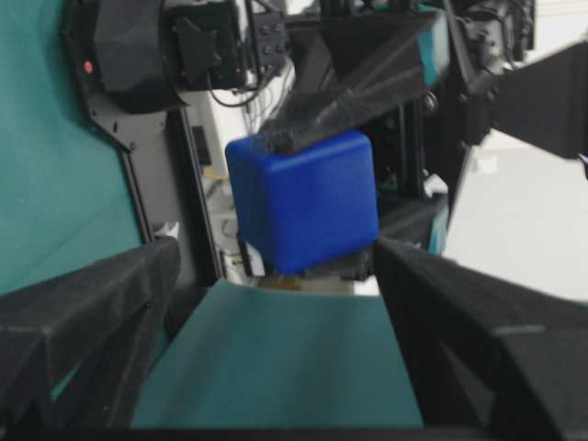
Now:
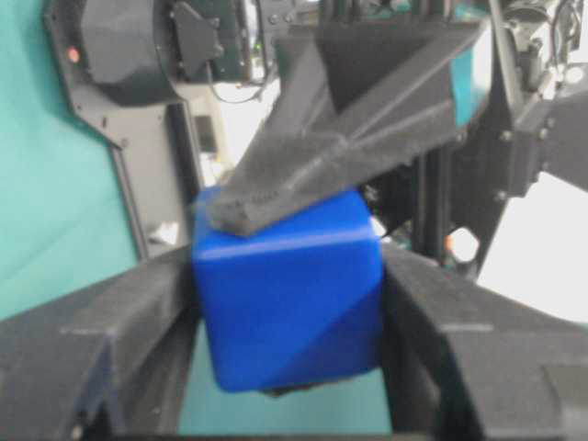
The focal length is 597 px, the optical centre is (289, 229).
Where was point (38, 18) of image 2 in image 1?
[57, 34]
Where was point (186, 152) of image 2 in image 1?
[185, 158]
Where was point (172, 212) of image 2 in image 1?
[174, 213]
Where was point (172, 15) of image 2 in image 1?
[174, 29]
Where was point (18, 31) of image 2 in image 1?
[41, 46]
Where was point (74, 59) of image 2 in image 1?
[89, 70]
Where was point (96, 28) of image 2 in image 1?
[107, 42]
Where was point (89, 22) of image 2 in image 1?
[101, 37]
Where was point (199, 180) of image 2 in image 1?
[198, 184]
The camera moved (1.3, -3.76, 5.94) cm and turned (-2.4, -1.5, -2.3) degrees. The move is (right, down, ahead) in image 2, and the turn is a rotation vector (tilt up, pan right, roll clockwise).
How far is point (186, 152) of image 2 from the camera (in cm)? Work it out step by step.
In image 1: (185, 158)
Lens distortion: small
Without the rotation = (185, 158) rotated by (2.4, 1.5, 2.3) degrees = (204, 129)
Shift in y = 129 - 152 = -23 px
Pixels from centre = 129 - 229 = -100 px
Depth = (focal length * move down - pixels from centre * move ahead) / shift = (597 * (-3.76) - (-100) * 5.94) / (-23) = (-2244.72 - (-594)) / (-23) = -1650.72 / (-23) = 71.8 cm
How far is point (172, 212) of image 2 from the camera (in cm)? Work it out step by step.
In image 1: (174, 213)
Lens distortion: small
Without the rotation = (174, 213) rotated by (2.4, 1.5, 2.3) degrees = (191, 184)
Shift in y = 184 - 212 = -28 px
Pixels from centre = 184 - 229 = -45 px
Depth = (focal length * move down - pixels from centre * move ahead) / shift = (597 * (-3.76) - (-45) * 5.94) / (-28) = (-2244.72 - (-267.3)) / (-28) = -1977.42 / (-28) = 70.6 cm
